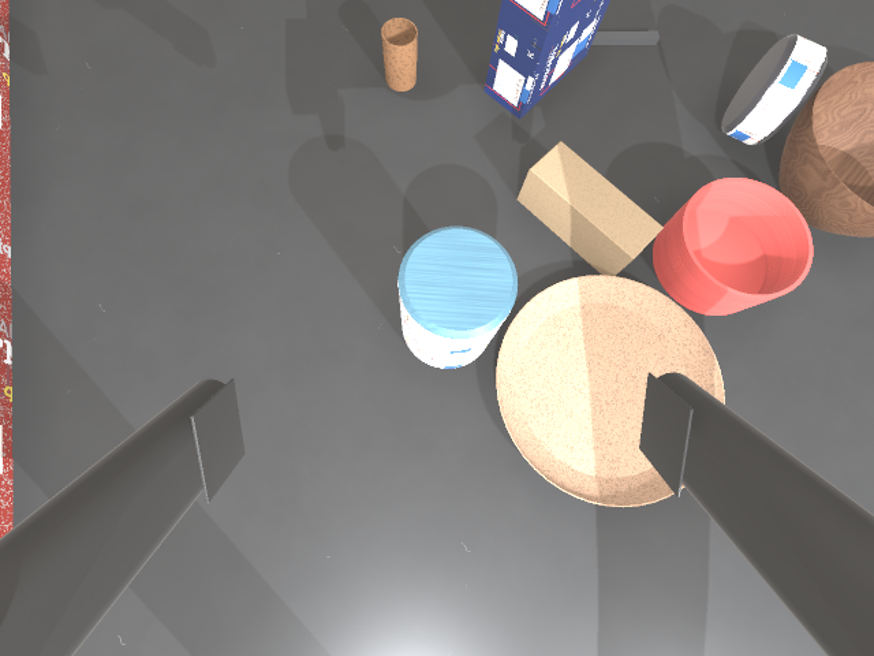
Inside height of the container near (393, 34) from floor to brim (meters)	0.049 m
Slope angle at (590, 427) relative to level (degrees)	0°
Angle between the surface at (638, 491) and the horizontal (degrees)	34°
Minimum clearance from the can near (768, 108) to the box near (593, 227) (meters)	0.137 m
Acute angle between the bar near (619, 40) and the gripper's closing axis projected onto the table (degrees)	3°
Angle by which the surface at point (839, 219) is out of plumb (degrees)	20°
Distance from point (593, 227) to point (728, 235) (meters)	0.143 m
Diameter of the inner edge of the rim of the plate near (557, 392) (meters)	0.181 m
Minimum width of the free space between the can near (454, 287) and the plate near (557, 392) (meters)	0.010 m
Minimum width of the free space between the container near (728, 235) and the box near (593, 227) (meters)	0.013 m
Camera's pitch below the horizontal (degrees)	75°
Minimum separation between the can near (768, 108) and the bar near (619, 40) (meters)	0.093 m
